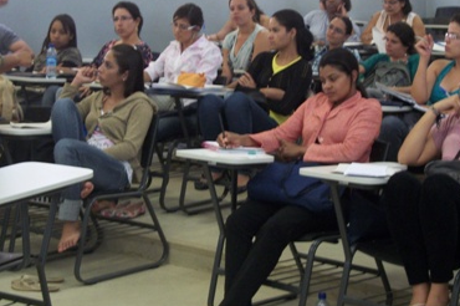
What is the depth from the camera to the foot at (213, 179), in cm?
656.1
